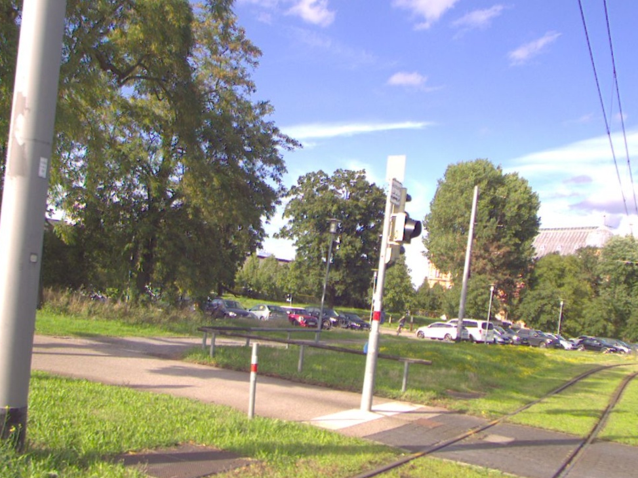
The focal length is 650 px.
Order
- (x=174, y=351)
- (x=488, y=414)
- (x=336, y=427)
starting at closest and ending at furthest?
(x=336, y=427)
(x=488, y=414)
(x=174, y=351)

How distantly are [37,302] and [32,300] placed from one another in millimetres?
58

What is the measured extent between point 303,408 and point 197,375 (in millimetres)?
2918

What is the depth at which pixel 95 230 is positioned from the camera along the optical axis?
1098 inches

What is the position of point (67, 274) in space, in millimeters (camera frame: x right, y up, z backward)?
(-10813, -1480, -27420)

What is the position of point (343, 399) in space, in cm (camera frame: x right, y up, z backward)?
(41, -261, -1079)

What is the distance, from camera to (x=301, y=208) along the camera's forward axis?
6811cm

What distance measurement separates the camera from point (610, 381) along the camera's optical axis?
24.0 metres

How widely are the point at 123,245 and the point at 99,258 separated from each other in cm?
134

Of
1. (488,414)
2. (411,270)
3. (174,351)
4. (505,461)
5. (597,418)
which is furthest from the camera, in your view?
(411,270)

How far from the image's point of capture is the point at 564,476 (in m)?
7.20

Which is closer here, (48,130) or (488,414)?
(48,130)

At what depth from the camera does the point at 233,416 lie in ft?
24.6

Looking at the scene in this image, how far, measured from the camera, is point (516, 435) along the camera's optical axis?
31.6 ft

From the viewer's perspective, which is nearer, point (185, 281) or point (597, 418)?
point (597, 418)

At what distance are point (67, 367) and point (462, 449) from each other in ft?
21.3

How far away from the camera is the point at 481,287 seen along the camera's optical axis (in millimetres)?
72947

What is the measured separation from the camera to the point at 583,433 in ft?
34.5

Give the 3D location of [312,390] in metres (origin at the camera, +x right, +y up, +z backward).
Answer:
(-0.12, -2.59, -11.28)

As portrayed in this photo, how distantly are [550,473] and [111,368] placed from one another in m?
7.28

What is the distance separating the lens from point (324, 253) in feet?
222

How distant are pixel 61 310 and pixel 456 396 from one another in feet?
38.9

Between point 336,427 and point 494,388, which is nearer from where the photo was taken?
point 336,427
